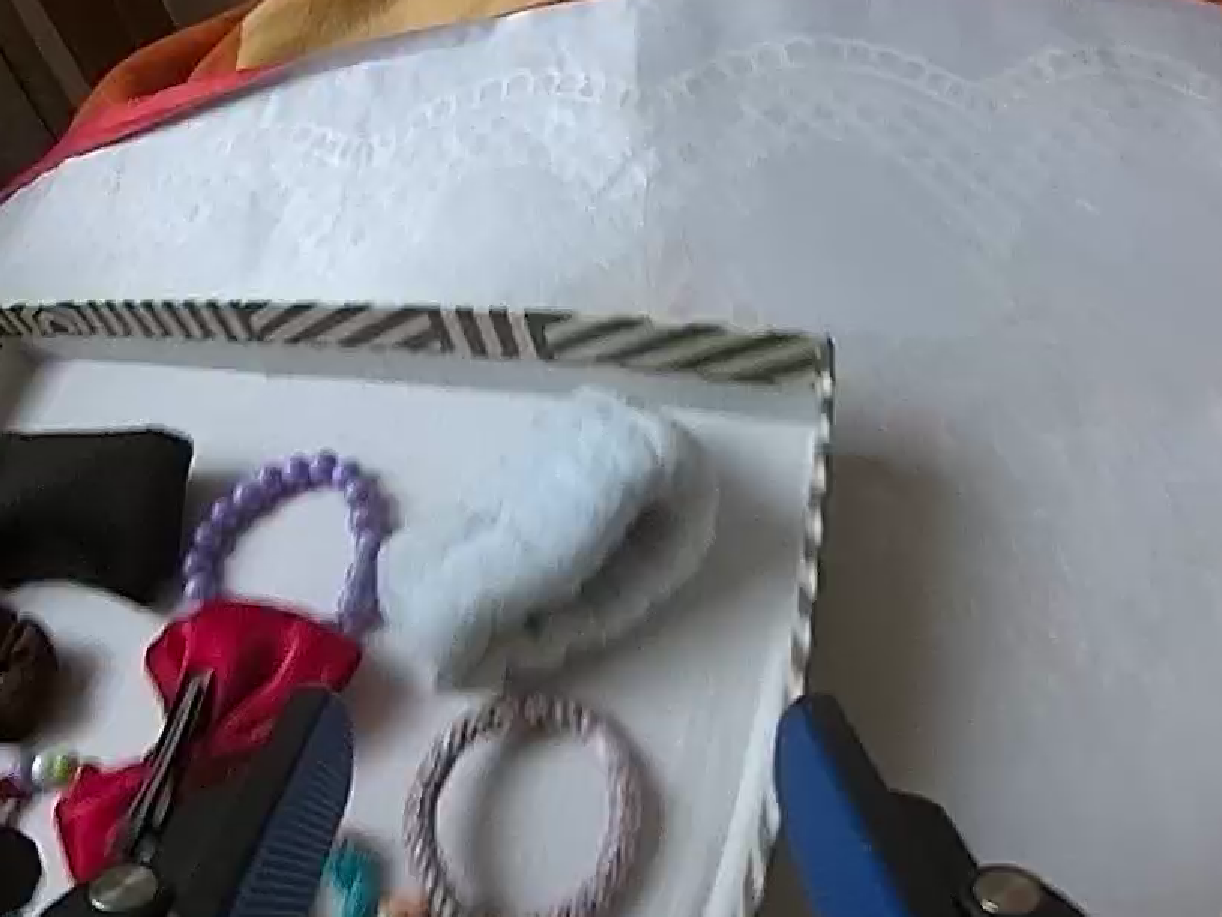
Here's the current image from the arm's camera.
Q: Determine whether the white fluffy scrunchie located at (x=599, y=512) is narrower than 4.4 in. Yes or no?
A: yes
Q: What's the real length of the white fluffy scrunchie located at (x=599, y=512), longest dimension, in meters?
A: 0.080 m
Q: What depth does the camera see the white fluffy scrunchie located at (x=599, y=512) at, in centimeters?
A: 20.3 cm
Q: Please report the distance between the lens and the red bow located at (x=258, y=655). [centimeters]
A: 22.8 cm
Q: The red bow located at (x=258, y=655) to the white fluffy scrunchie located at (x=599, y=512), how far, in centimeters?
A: 9.8 cm
